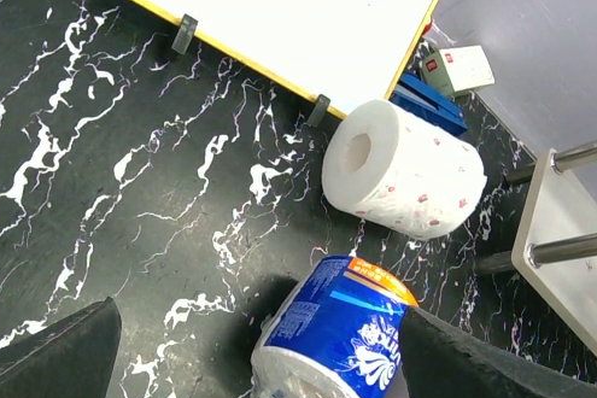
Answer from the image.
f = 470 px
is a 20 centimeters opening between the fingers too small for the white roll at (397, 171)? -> no
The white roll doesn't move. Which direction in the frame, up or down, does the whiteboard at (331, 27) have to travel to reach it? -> down
